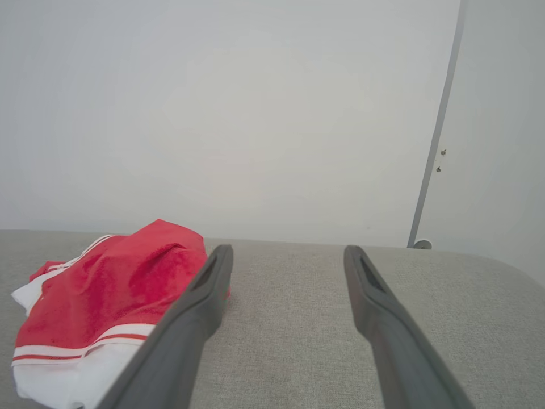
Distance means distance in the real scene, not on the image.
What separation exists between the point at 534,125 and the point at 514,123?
0.143 ft

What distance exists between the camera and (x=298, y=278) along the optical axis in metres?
0.368

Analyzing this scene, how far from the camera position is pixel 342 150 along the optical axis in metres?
0.560

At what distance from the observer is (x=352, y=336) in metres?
0.279

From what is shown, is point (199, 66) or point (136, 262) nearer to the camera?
point (136, 262)

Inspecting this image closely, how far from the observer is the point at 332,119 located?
1.767 feet

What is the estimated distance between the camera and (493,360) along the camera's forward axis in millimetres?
255

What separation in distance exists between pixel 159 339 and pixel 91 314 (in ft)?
0.777

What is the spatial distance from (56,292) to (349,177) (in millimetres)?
497

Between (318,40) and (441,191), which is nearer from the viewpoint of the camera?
(318,40)

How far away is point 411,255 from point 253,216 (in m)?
0.337

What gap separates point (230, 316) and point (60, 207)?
1.998 feet

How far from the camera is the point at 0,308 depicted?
0.325m

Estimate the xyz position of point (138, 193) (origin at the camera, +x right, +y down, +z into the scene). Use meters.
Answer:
(-0.299, -0.024, 0.648)

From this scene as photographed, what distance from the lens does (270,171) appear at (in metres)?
0.595

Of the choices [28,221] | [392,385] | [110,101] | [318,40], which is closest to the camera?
[392,385]

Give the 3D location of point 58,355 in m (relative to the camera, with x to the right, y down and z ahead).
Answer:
(-0.182, 0.129, 0.242)

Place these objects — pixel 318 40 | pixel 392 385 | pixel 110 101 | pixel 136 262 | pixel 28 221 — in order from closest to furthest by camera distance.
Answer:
pixel 392 385 → pixel 136 262 → pixel 318 40 → pixel 110 101 → pixel 28 221

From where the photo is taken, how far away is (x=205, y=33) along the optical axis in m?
0.506

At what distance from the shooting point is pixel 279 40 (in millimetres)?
497

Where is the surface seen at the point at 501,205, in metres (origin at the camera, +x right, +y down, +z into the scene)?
(0.535, 0.002, 0.628)

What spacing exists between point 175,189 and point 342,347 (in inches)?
19.35

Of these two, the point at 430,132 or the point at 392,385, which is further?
the point at 430,132
